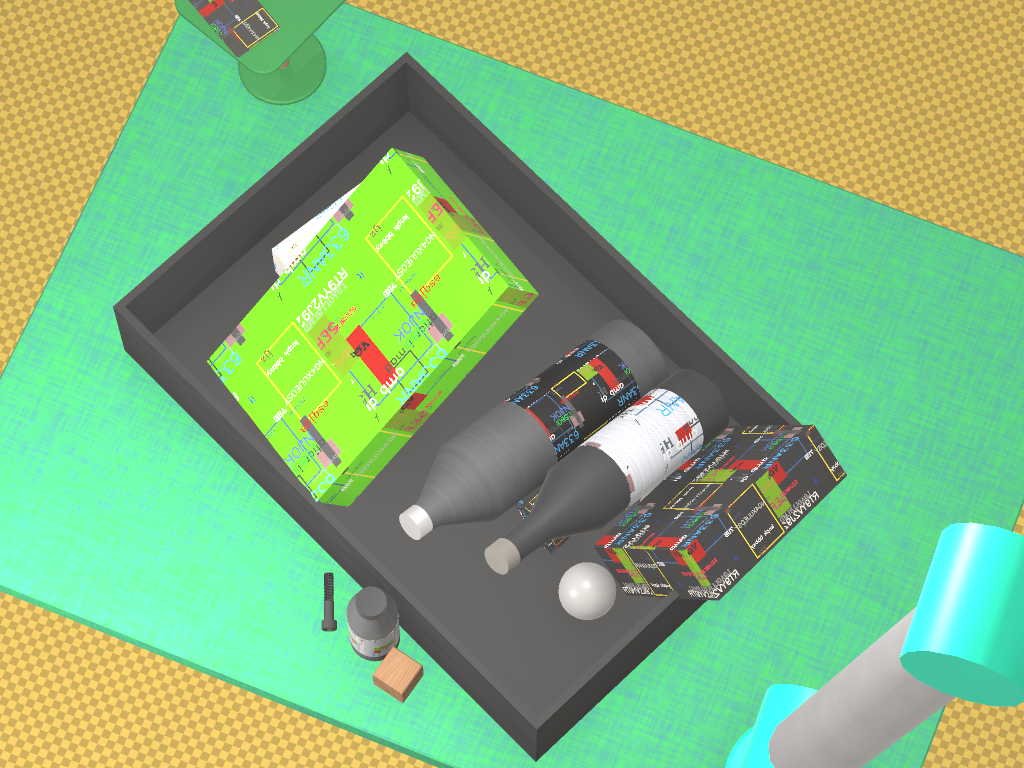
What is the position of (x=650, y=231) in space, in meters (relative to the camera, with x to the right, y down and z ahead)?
(0.143, -0.157, 3.817)

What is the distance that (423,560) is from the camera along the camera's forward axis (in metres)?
3.688

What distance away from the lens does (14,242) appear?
4516mm

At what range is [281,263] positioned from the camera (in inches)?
147.56

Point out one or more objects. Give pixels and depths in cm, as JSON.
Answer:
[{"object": "block", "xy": [398, 674], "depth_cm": 361.3}, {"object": "box", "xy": [721, 512], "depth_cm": 350.8}]

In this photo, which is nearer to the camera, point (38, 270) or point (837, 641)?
point (837, 641)

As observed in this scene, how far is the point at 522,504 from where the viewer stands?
11.929ft

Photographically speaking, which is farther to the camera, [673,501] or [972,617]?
[673,501]

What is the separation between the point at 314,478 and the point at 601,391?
29.2cm

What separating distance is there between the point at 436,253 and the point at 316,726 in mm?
932

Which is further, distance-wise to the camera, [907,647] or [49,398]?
[49,398]

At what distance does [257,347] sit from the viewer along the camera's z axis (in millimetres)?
3640

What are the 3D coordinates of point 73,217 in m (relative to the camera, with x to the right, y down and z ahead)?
(-0.536, -0.203, 4.528)

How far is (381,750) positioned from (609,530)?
0.700 m

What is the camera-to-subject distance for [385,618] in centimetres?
356.8

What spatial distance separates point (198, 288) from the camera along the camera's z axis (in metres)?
3.775

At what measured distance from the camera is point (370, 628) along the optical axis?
356.9 centimetres

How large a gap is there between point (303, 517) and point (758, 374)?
1.602ft
